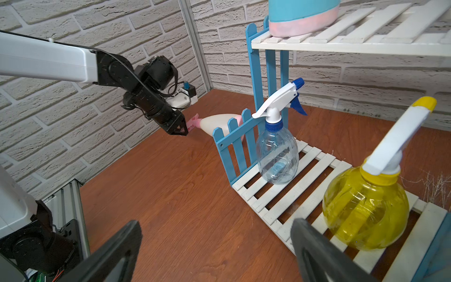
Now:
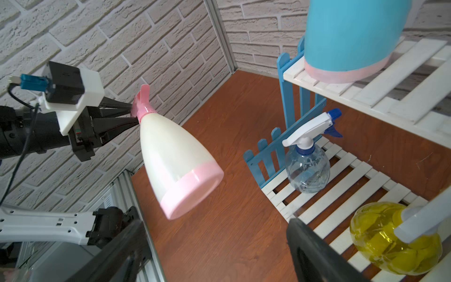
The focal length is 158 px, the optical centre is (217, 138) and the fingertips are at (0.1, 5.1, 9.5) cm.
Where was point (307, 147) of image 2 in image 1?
[276, 121]
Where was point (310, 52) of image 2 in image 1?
[272, 9]
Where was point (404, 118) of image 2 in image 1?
[355, 38]
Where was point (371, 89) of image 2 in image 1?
[325, 33]
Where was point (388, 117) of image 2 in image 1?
[341, 44]
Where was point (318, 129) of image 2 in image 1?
[285, 99]
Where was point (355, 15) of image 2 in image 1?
out of view
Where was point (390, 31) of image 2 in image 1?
out of view
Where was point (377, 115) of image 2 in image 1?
[332, 45]
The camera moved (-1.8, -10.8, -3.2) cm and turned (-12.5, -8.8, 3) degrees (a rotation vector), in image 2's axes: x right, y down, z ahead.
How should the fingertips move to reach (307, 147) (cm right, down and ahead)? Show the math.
Match in image 1: (276, 121)
Lens distortion: small
With the camera's turn undone = (276, 121) rotated by (12.5, 8.8, -3) degrees = (308, 78)
Parallax in y = 78 - 147 = -69 px
Pixels from centre = 78 - 138 = -60 px
Depth = (focal length * move down - pixels from centre * move ahead) / parallax = (158 * (-10.8) - (-60) * (-3.2)) / (-69) = (-1706.4 - 192) / (-69) = -1898.4 / (-69) = 27.5 cm
Right of the camera ≈ 15.7 cm
Down from the camera ≈ 1.4 cm
Offset = (right, down, depth) - fingertips = (15.7, 1.4, 27.5) - (0.1, 5.1, 9.5) = (15.6, -3.7, 18.0) cm
Between the fingers? no
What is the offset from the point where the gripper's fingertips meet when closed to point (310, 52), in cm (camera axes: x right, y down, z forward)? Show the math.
Match in image 1: (272, 9)
Lens distortion: small
With the camera's turn undone = (272, 9) rotated by (12.5, 8.8, -3) degrees = (310, -82)
Parallax in y = -82 - 52 = -134 px
Pixels from centre = -82 - 138 = -220 px
Depth = (focal length * move down - pixels from centre * move ahead) / parallax = (158 * (-10.8) - (-220) * (-3.2)) / (-134) = (-1706.4 - 704) / (-134) = -2410.4 / (-134) = 18.0 cm
Right of the camera ≈ 10.6 cm
Down from the camera ≈ -9.1 cm
Offset = (right, down, depth) - fingertips = (10.6, -9.1, 18.0) - (0.1, 5.1, 9.5) = (10.5, -14.2, 8.5) cm
Between the fingers? no
